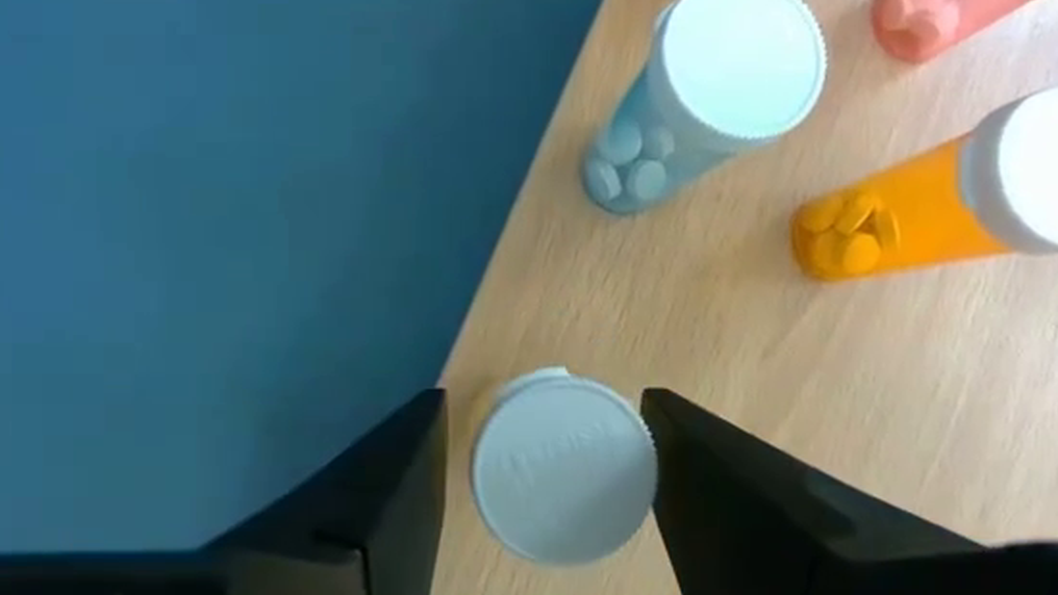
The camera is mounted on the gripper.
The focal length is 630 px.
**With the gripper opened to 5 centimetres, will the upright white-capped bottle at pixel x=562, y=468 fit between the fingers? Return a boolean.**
True

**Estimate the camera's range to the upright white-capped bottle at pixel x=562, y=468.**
8.6 centimetres.

